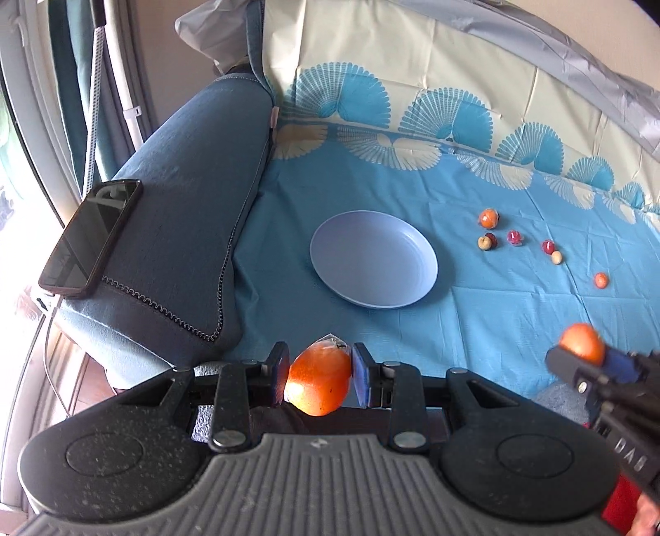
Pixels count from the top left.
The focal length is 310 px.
Q: how far behind the surface at (505, 415), depth-wise, is the surface at (534, 58) in inches?
A: 17 in.
Q: how far behind the surface at (70, 327), depth-wise, is the surface at (533, 246) in inches?
A: 12 in.
Q: how far behind the surface at (239, 216), depth-wise, is the surface at (465, 195) in inches?
A: 6 in.
Q: Not the pixel distance, the real one: how far is the surface at (70, 327) from the surface at (505, 415) in inches?
A: 13 in.
Q: Looking at this photo, what's the depth of the surface at (451, 41) in inches?
A: 21 in.
